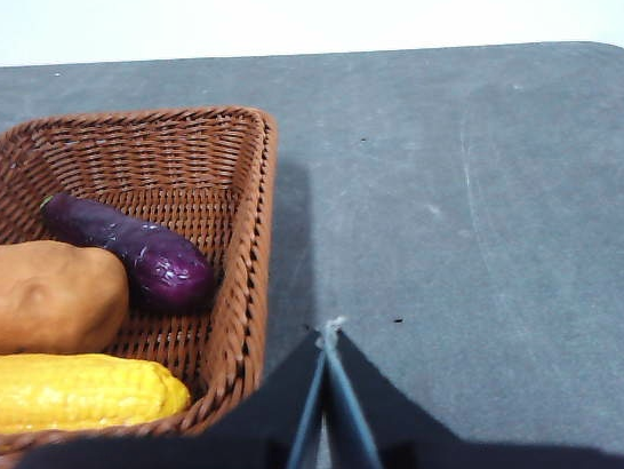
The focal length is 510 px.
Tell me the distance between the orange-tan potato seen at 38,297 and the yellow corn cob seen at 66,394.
~49 millimetres.

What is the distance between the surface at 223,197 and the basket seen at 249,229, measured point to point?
~133 millimetres.

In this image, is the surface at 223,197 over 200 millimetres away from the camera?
Yes.

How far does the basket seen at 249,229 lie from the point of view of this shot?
~263 millimetres.

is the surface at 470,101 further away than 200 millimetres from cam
Yes.

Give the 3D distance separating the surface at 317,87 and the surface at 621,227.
~367 millimetres.

